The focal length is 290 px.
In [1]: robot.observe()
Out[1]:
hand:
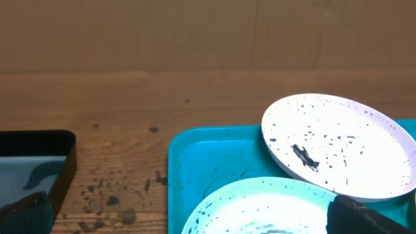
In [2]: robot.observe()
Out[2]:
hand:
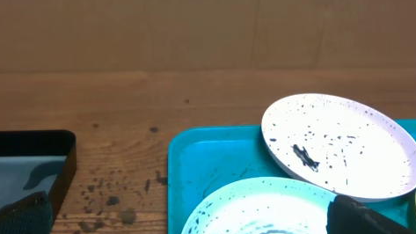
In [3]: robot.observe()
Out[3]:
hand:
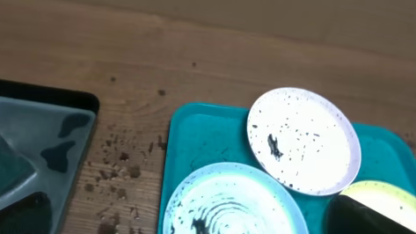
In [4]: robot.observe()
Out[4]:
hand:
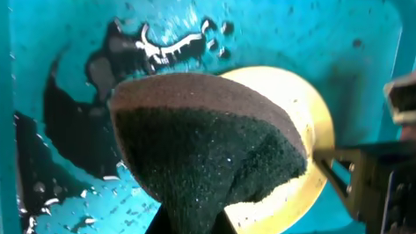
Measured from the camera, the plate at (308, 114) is 0.300m away.
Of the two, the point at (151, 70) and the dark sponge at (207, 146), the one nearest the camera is the dark sponge at (207, 146).
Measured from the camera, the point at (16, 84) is 0.225m away.
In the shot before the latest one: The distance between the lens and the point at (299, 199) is 0.428m.
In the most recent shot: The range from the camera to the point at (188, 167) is 0.070m.
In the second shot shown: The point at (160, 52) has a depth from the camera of 0.595m.
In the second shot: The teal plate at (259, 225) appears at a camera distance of 0.281m.
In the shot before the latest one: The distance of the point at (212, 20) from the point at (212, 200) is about 0.414m.
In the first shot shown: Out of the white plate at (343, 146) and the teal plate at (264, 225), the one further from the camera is the white plate.
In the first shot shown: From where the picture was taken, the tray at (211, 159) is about 0.363m away.
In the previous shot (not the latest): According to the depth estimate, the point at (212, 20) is 0.642m from the camera.
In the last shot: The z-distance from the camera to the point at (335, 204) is 0.356m.
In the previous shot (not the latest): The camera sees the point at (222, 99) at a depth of 0.517m.
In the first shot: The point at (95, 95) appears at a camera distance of 0.505m.
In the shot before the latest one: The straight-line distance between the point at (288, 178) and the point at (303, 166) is 0.037m.
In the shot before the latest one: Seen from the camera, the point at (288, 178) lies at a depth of 0.436m.
